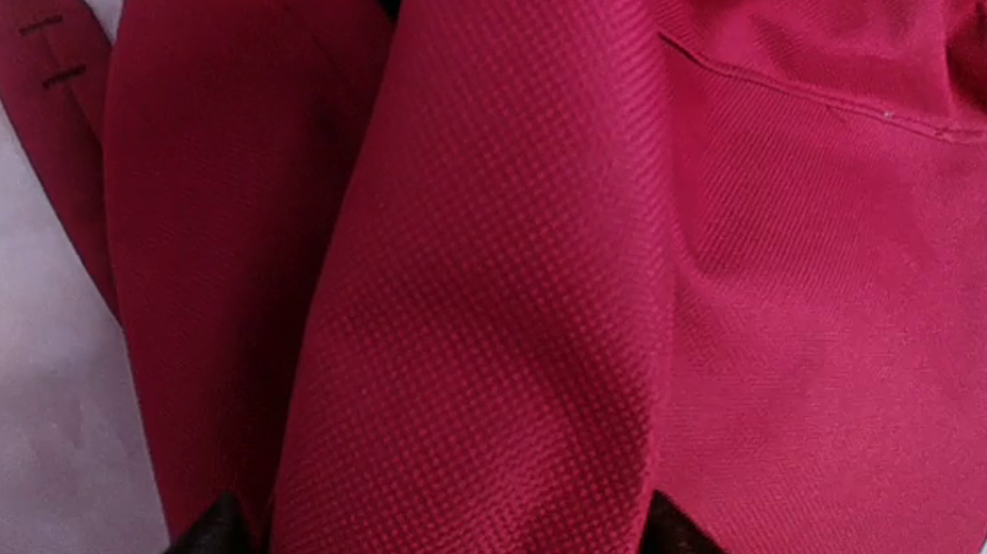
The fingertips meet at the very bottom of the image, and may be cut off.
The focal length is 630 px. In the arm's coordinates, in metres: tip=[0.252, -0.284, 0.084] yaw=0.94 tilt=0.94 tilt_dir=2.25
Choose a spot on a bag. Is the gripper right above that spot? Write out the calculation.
Bag: at (517, 174)
Going straight down, the gripper lands at: (437, 528)
Gap right in the image ≈ -0.009 m, after correcting for the viewing angle (in raw pixels, the point is right of the landing spot)
Gap up in the image ≈ 0.037 m
Image right, in the arm's axes = (cos(yaw), sin(yaw)) = (cos(0.94), sin(0.94)) = (0.590, 0.808)
Image up, in the arm's axes = (-sin(yaw), cos(yaw)) = (-0.808, 0.590)
Move = gap right × image right + gap up × image up = -0.009 × (0.590, 0.808) + 0.037 × (-0.808, 0.590) = (-0.035, 0.015) m
New position = tip + move = (0.252, -0.284) + (-0.035, 0.015) = (0.217, -0.269) m
Length of the move = √((-0.035)² + 0.015²) = 0.038 m
Lined up (within 0.02 m)? 0.038 ≥ 0.02, so no
